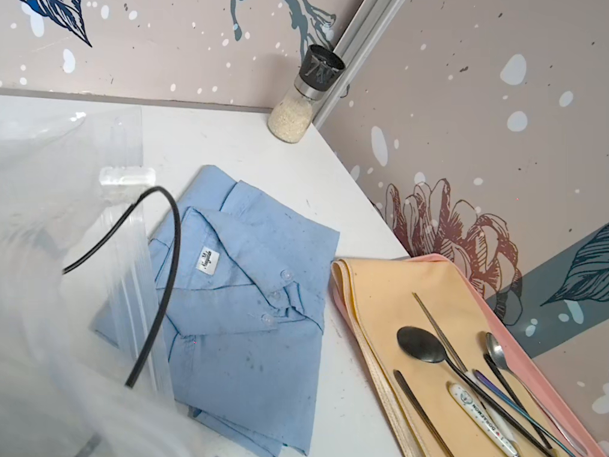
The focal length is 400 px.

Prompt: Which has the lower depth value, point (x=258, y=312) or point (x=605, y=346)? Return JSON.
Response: {"value": "point (x=258, y=312)"}

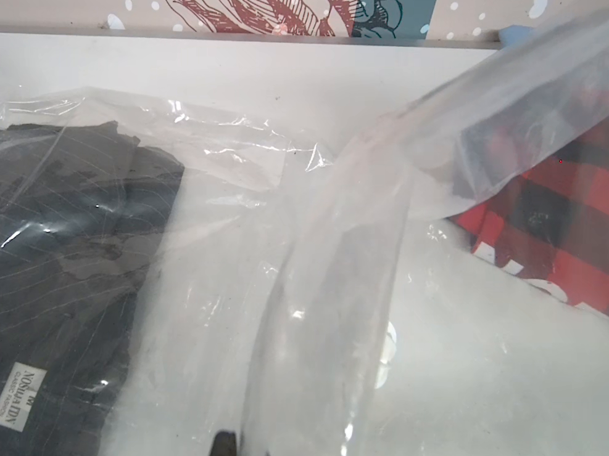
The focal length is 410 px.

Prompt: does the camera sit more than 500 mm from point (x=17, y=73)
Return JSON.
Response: {"value": false}

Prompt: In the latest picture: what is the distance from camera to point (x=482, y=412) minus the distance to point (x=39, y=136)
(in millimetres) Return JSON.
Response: {"value_mm": -53}

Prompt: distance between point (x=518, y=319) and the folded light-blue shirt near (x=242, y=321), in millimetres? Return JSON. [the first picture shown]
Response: {"value_mm": 425}

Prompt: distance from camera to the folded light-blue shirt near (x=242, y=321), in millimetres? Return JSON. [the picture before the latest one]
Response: {"value_mm": 395}

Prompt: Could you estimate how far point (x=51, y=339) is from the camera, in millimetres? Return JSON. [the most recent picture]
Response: {"value_mm": 261}

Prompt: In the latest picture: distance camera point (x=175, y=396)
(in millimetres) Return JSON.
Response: {"value_mm": 261}

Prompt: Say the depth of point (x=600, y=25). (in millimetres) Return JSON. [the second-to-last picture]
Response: {"value_mm": 565}

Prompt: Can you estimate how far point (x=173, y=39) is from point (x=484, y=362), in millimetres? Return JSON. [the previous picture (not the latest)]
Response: {"value_mm": 591}

